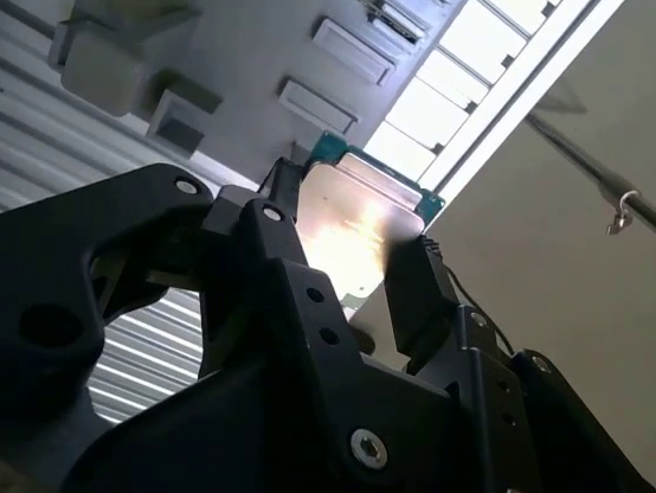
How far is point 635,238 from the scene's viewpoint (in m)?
1.37

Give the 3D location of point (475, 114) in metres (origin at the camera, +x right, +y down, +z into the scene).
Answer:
(0.112, -0.100, 0.350)

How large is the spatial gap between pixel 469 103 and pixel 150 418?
13.35 inches

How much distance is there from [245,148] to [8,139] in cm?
18.3

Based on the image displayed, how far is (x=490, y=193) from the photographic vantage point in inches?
50.73

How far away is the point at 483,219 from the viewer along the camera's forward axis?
1.33 m

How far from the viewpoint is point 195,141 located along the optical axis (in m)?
0.34

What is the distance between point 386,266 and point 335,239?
20 millimetres

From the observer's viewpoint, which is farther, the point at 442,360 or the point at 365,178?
the point at 365,178

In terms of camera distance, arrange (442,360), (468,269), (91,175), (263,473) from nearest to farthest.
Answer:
(263,473) → (442,360) → (91,175) → (468,269)

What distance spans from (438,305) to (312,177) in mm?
51

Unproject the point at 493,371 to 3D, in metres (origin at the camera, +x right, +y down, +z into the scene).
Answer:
(0.033, 0.025, 0.093)

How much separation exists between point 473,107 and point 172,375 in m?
0.40

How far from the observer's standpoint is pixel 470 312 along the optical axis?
120 mm

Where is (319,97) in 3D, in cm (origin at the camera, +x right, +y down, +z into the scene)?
(-0.6, -10.6, 33.1)

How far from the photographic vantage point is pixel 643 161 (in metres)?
1.24

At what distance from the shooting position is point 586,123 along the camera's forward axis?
1.18 metres

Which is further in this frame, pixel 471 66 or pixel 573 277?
pixel 573 277

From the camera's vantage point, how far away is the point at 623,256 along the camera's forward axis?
140.2cm

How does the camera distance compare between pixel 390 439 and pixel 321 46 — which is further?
pixel 321 46

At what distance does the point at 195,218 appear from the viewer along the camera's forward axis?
0.10 metres

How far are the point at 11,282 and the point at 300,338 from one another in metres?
0.04

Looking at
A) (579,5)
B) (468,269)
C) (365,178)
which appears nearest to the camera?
(365,178)
